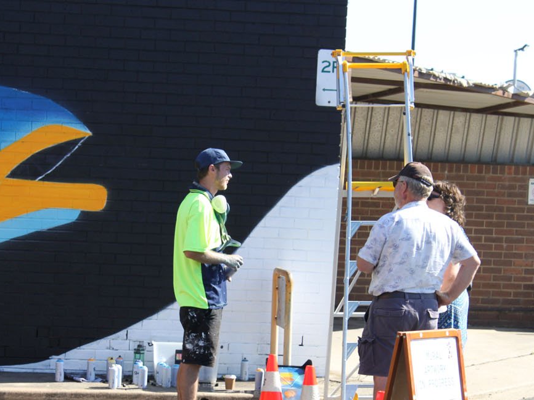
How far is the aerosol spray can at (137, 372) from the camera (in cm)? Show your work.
Edges: (138, 360), (138, 387)
Real size ≈ 25.8 cm
Size in pixels = 387 - 360 = 27 px
Focal length ≈ 1930 px
Distance from the camera = focal length · real size / size in pixels = 1930 · 25.8 / 27 = 1844.2 cm
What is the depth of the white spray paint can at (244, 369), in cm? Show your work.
Edges: (244, 357), (243, 381)
Real size ≈ 24.0 cm
Size in pixels = √((244 - 243)² + (381 - 357)²) = 24 px
Distance from the camera = focal length · real size / size in pixels = 1930 · 24.0 / 24 = 1930.0 cm
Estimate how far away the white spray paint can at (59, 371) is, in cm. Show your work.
Edges: (59, 358), (59, 382)
Real size ≈ 22.7 cm
Size in pixels = 382 - 358 = 24 px
Distance from the camera = focal length · real size / size in pixels = 1930 · 22.7 / 24 = 1825.5 cm
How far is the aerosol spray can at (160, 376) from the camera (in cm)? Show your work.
Edges: (162, 362), (159, 386)
Real size ≈ 23.1 cm
Size in pixels = √((162 - 159)² + (386 - 362)²) = 24 px
Distance from the camera = focal length · real size / size in pixels = 1930 · 23.1 / 24 = 1857.6 cm
